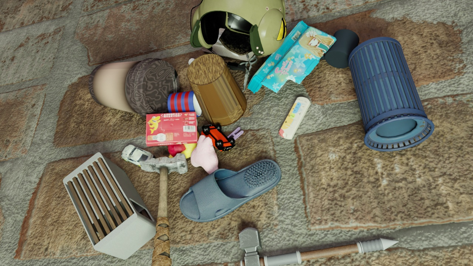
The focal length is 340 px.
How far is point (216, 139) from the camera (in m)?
0.872
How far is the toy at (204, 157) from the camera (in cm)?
86.1
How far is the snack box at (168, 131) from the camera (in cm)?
89.7
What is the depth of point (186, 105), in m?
0.927
